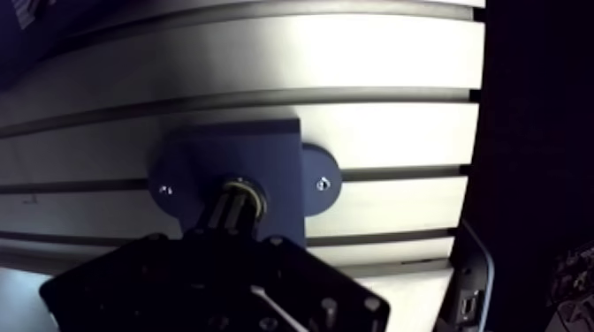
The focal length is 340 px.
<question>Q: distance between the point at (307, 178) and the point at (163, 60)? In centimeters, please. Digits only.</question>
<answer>10.6</answer>
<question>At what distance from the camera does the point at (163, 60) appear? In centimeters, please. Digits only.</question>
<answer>17.3</answer>
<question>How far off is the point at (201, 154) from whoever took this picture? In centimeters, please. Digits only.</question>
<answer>17.5</answer>
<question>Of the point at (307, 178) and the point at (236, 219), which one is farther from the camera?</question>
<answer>point at (307, 178)</answer>
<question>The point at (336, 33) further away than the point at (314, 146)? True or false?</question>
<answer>false</answer>
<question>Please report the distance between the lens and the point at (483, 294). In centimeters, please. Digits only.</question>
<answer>23.0</answer>
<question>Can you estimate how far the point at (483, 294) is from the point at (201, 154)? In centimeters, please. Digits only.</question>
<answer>23.5</answer>
